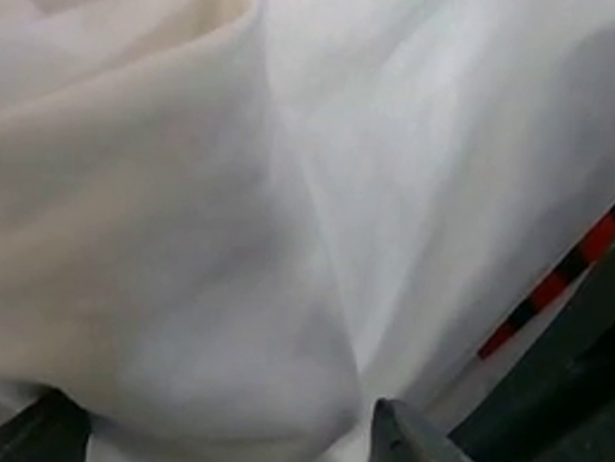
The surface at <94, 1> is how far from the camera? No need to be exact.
12 centimetres
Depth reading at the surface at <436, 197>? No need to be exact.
18 centimetres
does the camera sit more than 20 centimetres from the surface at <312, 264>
No
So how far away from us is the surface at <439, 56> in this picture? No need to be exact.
17 centimetres
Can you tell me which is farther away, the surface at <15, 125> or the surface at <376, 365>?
The surface at <376, 365>
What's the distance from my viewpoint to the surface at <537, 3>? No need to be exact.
18 centimetres
